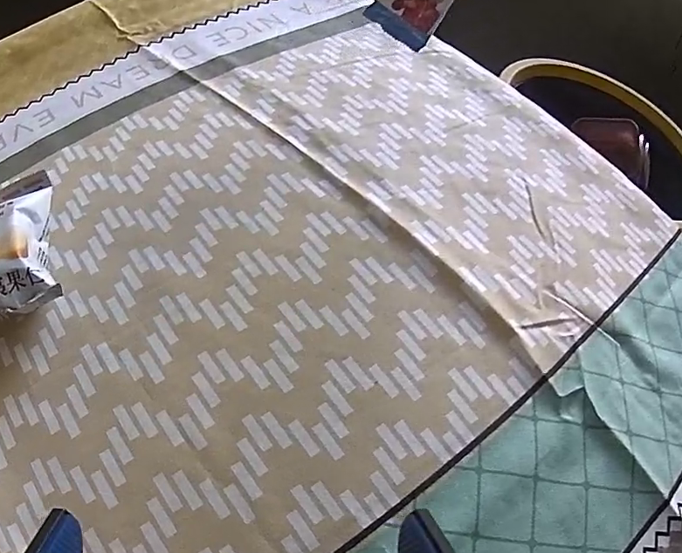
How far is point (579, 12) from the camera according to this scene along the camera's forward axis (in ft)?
2.245

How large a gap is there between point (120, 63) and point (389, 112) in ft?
0.631

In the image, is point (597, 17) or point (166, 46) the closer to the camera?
point (166, 46)

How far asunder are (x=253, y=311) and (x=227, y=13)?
0.931 feet

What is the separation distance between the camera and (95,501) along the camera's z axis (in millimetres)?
175

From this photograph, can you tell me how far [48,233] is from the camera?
24.2cm

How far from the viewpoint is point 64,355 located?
210 mm

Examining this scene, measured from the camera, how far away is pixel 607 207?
11.99 inches

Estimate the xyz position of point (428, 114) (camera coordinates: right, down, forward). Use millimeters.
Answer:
(58, -104, 332)

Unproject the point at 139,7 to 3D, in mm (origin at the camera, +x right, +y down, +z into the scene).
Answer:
(-147, -226, 375)

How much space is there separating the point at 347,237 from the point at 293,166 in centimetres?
5.7

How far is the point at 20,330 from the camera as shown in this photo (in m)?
0.215

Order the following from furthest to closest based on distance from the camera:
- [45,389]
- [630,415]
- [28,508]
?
[630,415] > [45,389] > [28,508]

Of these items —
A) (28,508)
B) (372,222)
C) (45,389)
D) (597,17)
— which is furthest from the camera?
(597,17)

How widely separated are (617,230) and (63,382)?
0.308 m

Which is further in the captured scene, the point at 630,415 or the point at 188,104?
the point at 188,104

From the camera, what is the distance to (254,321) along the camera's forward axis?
0.229 m

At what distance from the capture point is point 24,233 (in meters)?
0.217

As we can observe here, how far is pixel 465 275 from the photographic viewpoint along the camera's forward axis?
0.253 metres

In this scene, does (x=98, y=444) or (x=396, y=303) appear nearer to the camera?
(x=98, y=444)

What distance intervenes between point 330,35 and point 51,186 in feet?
0.788

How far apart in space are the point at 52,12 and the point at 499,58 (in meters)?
1.482

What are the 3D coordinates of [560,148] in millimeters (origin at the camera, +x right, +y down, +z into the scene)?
(146, -89, 330)
